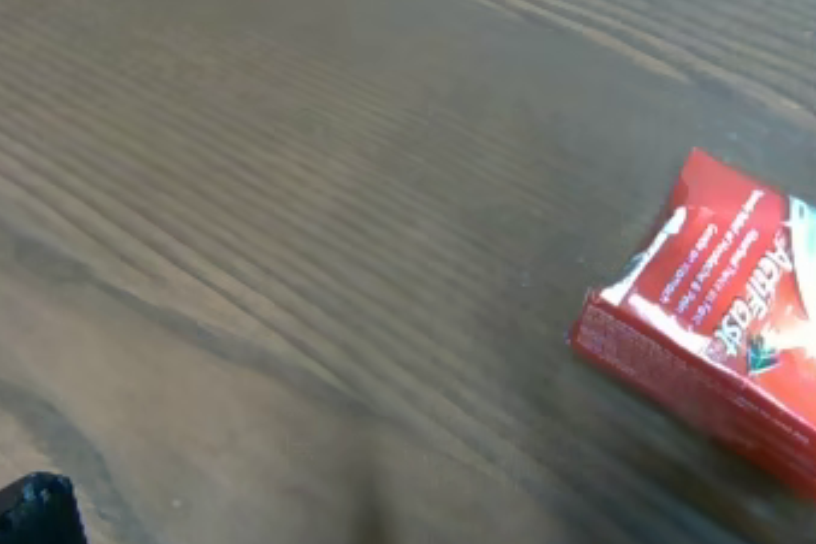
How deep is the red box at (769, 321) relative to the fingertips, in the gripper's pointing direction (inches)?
4.0
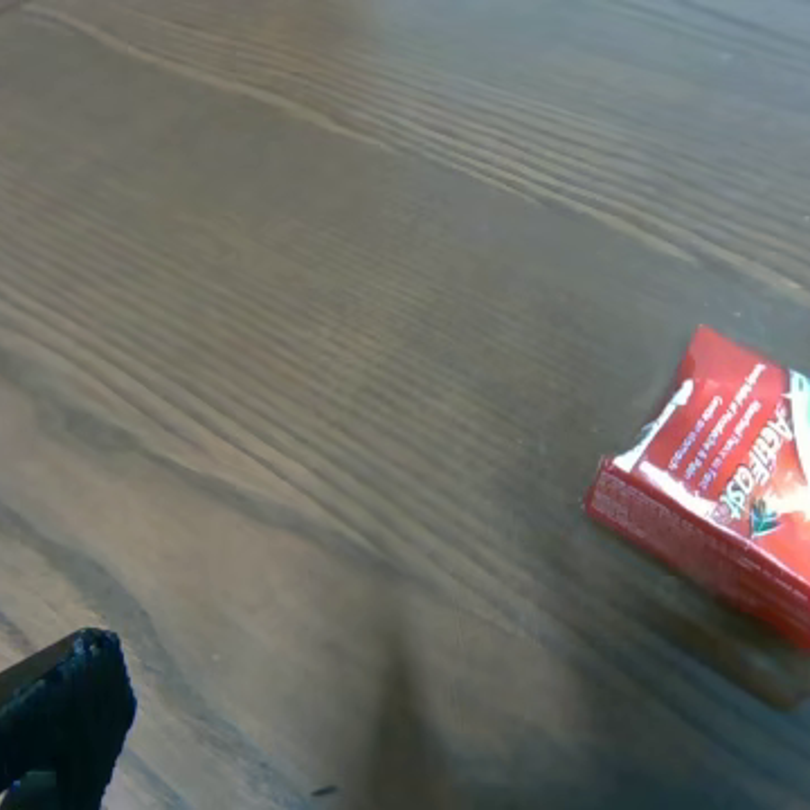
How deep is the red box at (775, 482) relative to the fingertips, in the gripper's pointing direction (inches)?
4.0
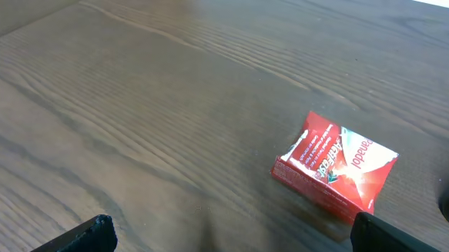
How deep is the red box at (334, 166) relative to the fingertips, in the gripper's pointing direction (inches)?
4.0
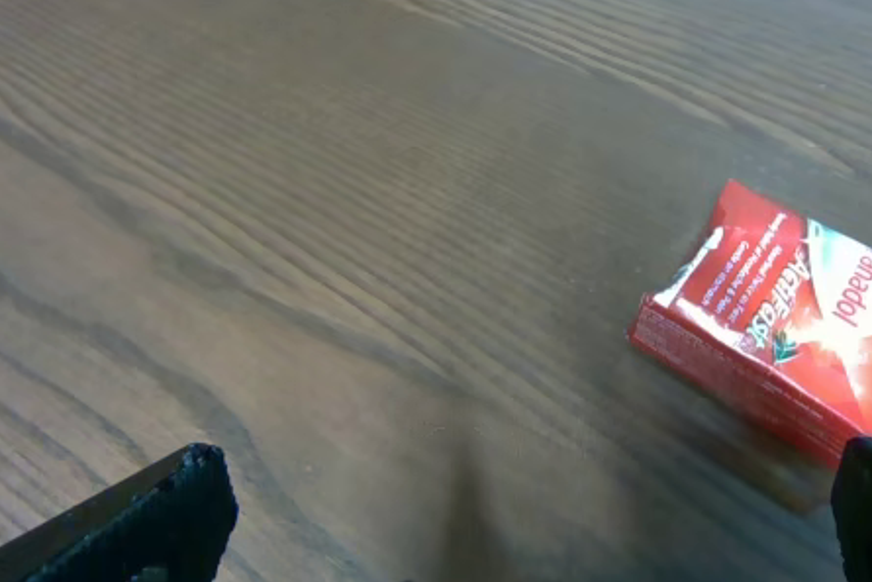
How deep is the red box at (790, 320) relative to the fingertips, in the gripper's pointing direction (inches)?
4.0
